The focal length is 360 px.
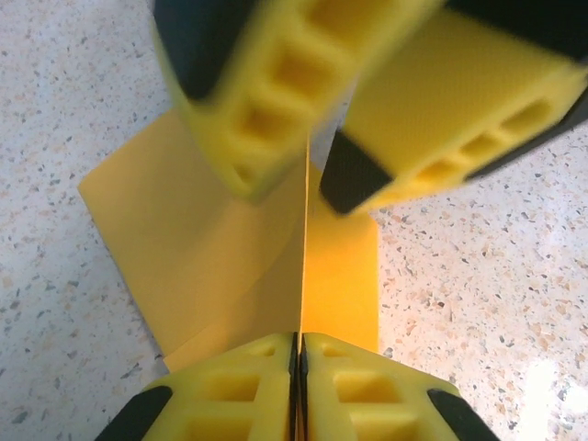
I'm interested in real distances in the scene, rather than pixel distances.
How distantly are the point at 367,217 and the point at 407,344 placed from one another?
0.053m

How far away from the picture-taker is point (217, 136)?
59mm

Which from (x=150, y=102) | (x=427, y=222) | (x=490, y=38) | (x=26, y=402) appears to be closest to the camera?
(x=490, y=38)

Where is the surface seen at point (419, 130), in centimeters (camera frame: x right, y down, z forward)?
(2.5, -1.8, 7.2)

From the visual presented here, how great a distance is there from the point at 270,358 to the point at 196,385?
1.6cm

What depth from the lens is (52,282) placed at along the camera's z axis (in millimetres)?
136

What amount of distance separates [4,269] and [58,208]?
0.032 meters

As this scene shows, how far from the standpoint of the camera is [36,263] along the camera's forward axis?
0.462 ft

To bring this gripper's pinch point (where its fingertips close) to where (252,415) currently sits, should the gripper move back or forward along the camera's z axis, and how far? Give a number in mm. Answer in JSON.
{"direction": "back", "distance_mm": 36}

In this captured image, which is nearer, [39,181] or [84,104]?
[39,181]

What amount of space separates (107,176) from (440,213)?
0.492ft

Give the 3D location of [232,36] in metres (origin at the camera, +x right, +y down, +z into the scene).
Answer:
(-0.008, -0.023, 0.044)

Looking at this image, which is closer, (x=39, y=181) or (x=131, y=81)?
(x=39, y=181)

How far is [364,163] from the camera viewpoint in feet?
0.294

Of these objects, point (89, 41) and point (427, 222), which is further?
point (89, 41)

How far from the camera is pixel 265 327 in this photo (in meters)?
0.126

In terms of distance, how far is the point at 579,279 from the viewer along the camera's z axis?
13.5 centimetres

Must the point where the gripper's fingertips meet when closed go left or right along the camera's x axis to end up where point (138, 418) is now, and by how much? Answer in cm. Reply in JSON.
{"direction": "left", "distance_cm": 2.6}

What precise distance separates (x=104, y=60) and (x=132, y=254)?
144 millimetres

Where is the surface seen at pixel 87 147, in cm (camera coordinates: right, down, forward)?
(-10.2, -3.6, 17.6)

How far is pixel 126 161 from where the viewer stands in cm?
16.9

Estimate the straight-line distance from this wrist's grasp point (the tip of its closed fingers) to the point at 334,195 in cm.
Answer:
4.5

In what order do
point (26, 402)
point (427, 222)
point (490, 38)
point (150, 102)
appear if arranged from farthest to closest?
point (150, 102) → point (427, 222) → point (26, 402) → point (490, 38)

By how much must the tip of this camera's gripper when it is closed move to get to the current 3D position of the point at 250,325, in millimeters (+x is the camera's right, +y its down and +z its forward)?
(-17, 3, 33)

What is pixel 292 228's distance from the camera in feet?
0.480

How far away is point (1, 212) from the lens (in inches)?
6.07

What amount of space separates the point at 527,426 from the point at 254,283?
98 millimetres
